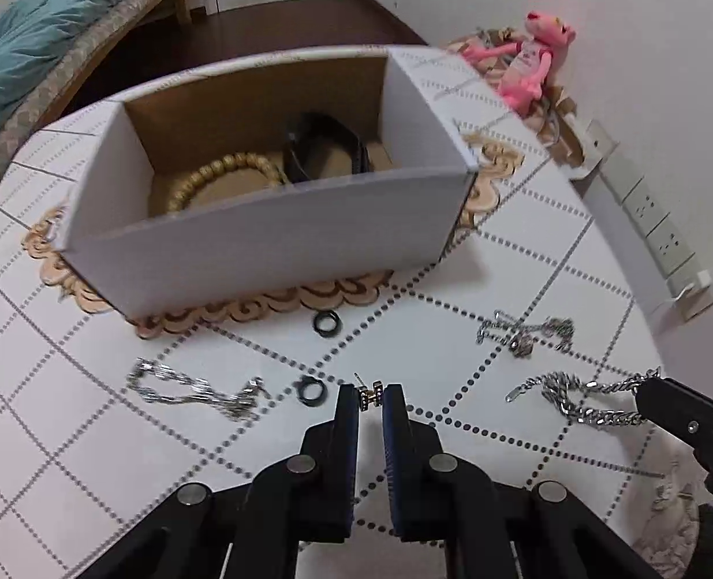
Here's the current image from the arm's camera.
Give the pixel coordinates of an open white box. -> [272, 245]
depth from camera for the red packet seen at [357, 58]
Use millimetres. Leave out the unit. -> Red packet not visible
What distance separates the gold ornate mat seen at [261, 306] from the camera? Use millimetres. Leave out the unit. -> 177
